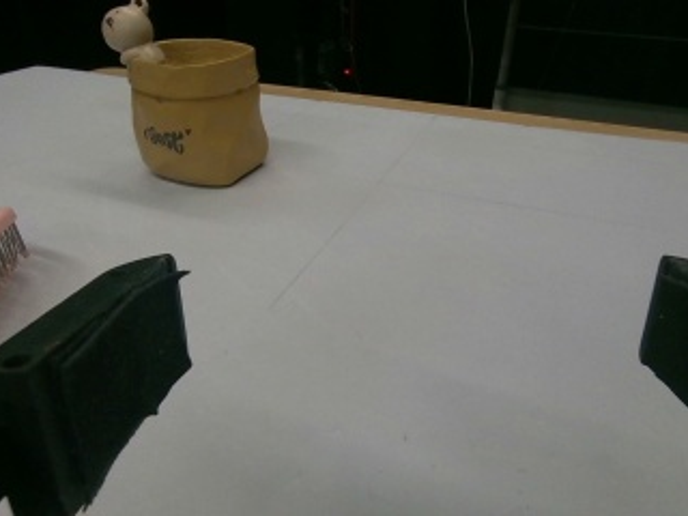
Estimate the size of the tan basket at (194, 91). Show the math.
Physical size ≈ 7.7 cm
Opposite edges: (133, 118), (259, 107)
Apparent size = √((259 − 133)² + (118 − 107)²) = 126 px
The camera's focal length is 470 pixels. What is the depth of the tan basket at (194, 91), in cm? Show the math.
Depth = focal length × physical size ÷ apparent size = 470 × 7.7 ÷ 126 = 28.7 cm
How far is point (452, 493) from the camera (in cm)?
13.7
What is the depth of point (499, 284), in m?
0.218
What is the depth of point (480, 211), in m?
0.276
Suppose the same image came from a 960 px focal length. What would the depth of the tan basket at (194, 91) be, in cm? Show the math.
Depth = focal length × physical size ÷ apparent size = 960 × 7.7 ÷ 126 = 58.7 cm
